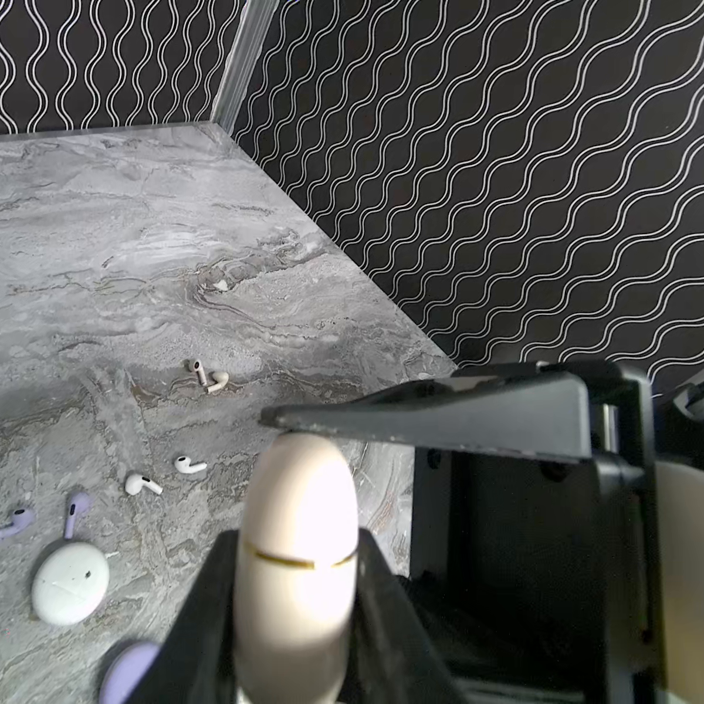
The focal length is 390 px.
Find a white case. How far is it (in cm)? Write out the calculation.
Position in the image: (70, 584)
Edge pixels: (40, 566), (99, 602)
Apparent size = sqrt((99 - 40)^2 + (602 - 566)^2) = 69 px
Physical size: about 4.9 cm
Depth = focal length * physical size / apparent size = 390 * 4.9 / 69 = 27.7 cm
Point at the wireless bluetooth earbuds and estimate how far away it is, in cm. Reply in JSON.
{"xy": [75, 507], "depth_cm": 32.0}
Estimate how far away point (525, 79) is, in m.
0.552
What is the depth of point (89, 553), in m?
0.300
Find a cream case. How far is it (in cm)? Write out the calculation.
Position in the image: (295, 518)
Edge pixels: (235, 566), (356, 572)
Apparent size = sqrt((356 - 235)^2 + (572 - 566)^2) = 121 px
Physical size: about 2.1 cm
Depth = focal length * physical size / apparent size = 390 * 2.1 / 121 = 6.8 cm
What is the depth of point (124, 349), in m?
0.429
